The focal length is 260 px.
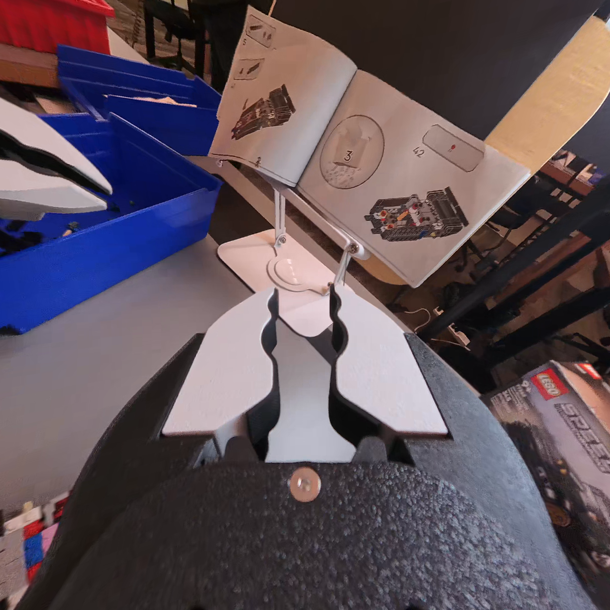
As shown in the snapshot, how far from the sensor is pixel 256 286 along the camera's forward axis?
405 millimetres

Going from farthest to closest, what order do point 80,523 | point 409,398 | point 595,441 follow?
point 595,441, point 409,398, point 80,523

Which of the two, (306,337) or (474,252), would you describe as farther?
(474,252)

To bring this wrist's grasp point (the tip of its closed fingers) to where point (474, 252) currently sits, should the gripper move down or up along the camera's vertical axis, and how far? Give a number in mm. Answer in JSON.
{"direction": "up", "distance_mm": 492}

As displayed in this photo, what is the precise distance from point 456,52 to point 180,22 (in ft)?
12.957

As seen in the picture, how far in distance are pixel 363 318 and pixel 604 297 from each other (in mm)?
1382

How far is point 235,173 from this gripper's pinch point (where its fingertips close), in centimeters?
59.3

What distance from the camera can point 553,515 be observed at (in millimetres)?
297

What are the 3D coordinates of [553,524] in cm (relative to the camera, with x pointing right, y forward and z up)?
(28.8, 29.7, -25.5)

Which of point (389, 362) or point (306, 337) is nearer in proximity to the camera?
point (389, 362)

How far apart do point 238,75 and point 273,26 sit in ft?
0.210

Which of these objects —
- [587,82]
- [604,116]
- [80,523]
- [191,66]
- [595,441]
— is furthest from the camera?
[191,66]

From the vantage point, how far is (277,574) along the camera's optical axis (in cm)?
3.9

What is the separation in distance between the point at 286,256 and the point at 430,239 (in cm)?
27.9

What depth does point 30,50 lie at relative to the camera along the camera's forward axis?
0.512 m

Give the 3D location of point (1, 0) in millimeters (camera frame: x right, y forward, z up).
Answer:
(-541, 457, 543)

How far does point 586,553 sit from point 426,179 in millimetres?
419

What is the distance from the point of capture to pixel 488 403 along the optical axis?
38.5cm

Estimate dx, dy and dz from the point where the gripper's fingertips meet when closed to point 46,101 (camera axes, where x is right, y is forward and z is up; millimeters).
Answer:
(-526, 378, 407)

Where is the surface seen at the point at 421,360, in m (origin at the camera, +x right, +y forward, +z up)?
(0.038, 0.082, -0.018)

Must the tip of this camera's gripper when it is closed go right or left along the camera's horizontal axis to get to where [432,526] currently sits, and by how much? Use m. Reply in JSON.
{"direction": "right", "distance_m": 0.022}

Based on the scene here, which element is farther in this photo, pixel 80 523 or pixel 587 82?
pixel 587 82

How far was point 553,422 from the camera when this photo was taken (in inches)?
11.91

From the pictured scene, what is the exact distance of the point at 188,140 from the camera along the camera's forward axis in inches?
22.44

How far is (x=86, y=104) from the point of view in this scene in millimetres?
482

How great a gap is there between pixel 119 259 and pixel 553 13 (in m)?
0.442

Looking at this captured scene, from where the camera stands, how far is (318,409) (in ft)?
1.034
